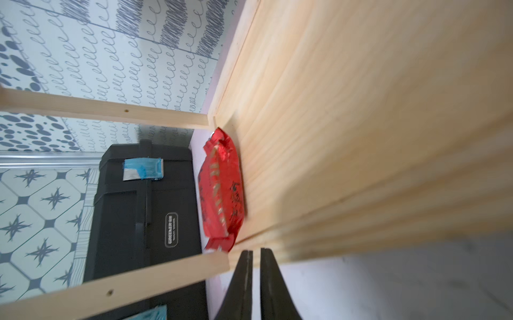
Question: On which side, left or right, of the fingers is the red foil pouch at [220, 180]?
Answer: left

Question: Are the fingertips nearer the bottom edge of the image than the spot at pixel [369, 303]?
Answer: no

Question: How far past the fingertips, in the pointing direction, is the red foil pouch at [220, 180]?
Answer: around 6.0 centimetres

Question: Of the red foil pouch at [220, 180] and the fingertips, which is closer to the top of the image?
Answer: the red foil pouch at [220, 180]

